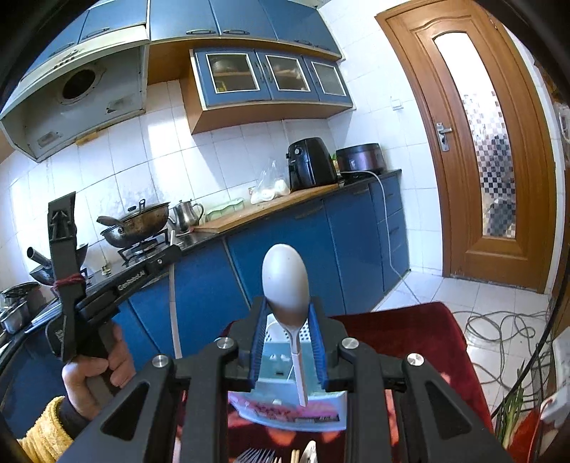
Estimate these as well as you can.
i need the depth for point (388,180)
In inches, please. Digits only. 49
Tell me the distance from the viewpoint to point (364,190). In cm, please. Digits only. 110
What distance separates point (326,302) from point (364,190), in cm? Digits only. 62
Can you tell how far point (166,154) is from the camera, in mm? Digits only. 979
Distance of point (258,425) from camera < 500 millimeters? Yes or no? Yes
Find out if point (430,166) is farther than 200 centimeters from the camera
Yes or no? No
